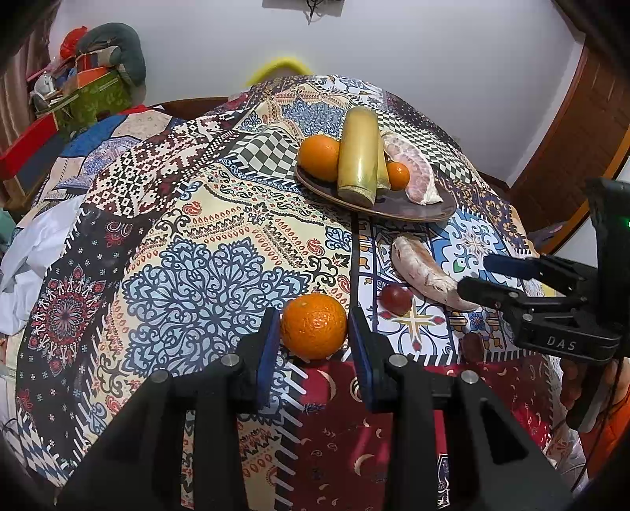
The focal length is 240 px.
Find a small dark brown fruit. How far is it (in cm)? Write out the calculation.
Location: (397, 298)
Opposite edges: (390, 311), (402, 286)
Size in the image = √((402 − 390)² + (311 − 286)²) = 28 px
True size ≈ 2.0 cm
Depth = focal length × true size / size in the image = 240 × 2.0 / 28 = 17.1 cm
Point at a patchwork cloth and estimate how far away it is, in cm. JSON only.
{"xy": [202, 213], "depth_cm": 18.4}
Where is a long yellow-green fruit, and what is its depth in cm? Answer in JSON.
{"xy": [359, 146], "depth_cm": 20.8}
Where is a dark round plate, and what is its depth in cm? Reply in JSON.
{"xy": [392, 204], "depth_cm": 25.1}
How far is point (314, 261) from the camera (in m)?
0.187
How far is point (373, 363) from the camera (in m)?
0.078
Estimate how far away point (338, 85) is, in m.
0.464
